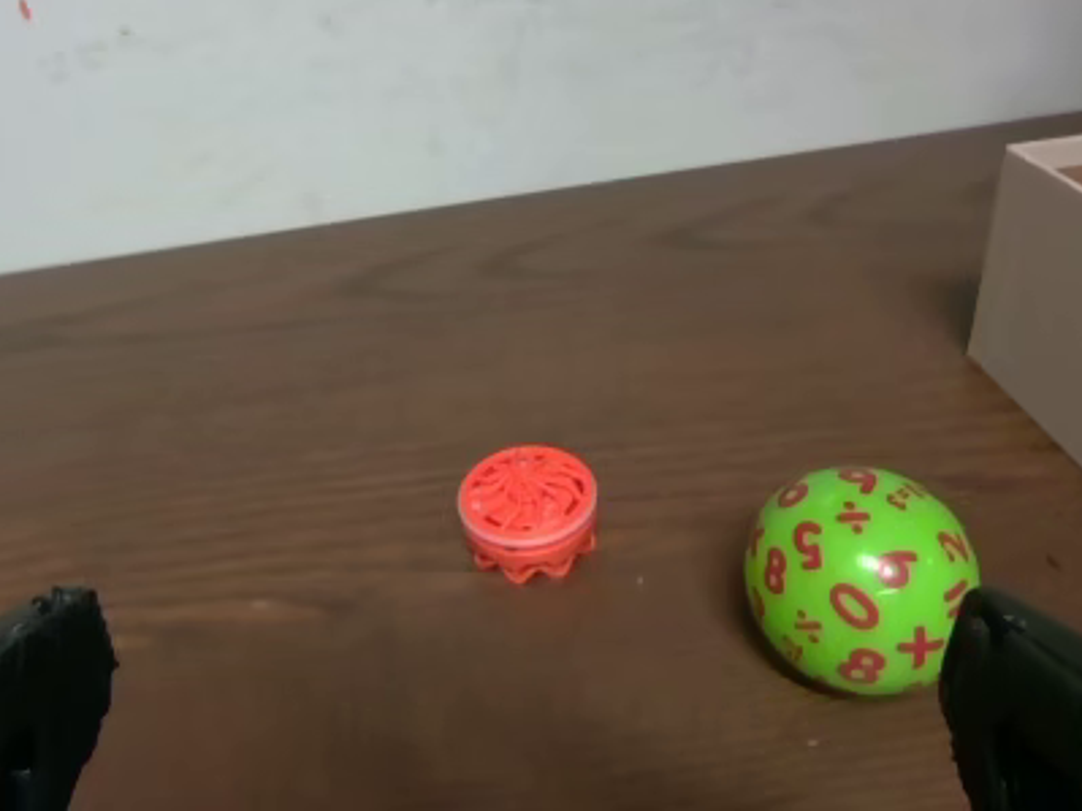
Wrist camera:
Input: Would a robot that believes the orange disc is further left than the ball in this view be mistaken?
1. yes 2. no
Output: 2
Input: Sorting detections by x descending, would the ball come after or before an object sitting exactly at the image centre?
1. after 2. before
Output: 2
